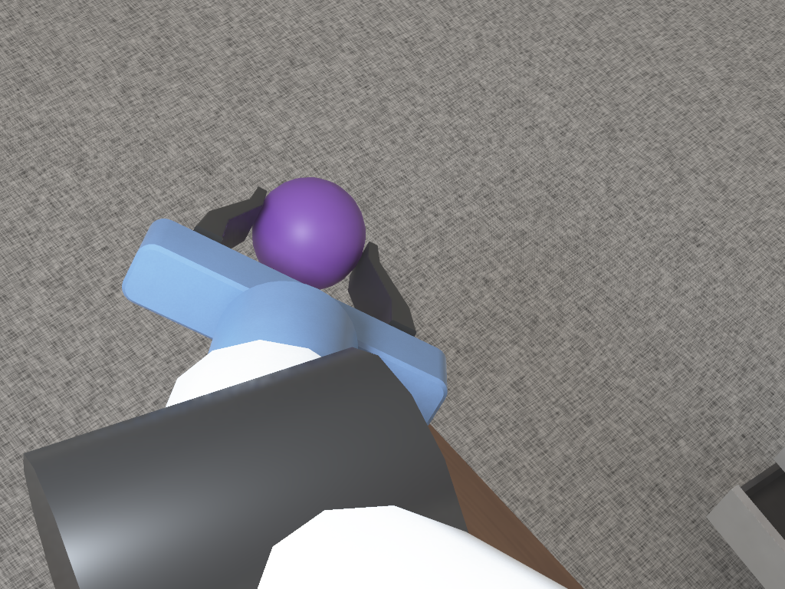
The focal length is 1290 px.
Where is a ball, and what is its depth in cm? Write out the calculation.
Position in the image: (310, 231)
Edges: (262, 206), (361, 253)
Span in pixels = sqrt((361 - 262)**2 + (253 - 206)**2) = 110 px
Physical span ~ 5.4 cm
Distance = focal length * physical span / span in pixels = 1290 * 5.4 / 110 = 63.3 cm
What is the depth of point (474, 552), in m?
0.36
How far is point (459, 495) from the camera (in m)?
0.86
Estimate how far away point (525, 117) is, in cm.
209.5
